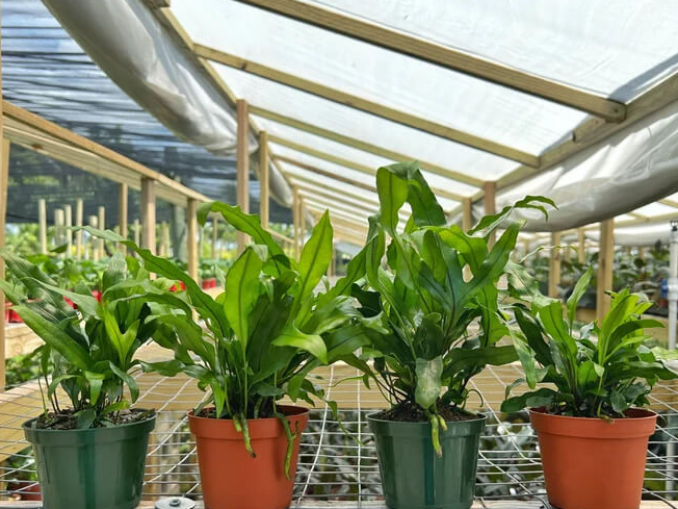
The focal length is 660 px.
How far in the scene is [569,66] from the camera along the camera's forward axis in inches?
80.6

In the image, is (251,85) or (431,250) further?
(251,85)

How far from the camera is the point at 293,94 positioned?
353 centimetres

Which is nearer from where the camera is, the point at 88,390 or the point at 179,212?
the point at 88,390

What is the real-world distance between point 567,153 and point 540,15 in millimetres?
1166

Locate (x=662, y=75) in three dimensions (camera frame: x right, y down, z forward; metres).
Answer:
(0.99, -0.55, 1.98)

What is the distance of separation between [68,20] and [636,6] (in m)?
1.46

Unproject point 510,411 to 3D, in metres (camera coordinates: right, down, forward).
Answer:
(0.24, 0.22, 0.93)

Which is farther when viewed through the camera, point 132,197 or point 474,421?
point 132,197

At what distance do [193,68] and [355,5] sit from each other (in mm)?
1166

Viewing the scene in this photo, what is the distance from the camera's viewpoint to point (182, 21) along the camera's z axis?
9.11ft

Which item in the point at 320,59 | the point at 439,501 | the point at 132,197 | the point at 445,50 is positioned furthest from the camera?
the point at 132,197

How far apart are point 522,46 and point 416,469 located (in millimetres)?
1549

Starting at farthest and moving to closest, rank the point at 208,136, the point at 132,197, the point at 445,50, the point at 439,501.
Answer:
the point at 132,197
the point at 208,136
the point at 445,50
the point at 439,501

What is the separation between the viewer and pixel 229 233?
18.0 m

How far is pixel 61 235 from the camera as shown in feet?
23.8

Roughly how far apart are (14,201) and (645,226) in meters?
6.24

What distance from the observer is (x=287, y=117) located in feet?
13.6

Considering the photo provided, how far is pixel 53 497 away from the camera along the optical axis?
84 cm

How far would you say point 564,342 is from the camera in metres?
0.91

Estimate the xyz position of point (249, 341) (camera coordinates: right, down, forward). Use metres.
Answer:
(-0.12, 0.12, 0.88)

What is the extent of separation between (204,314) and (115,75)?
5.00ft

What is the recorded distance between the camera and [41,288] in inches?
36.5
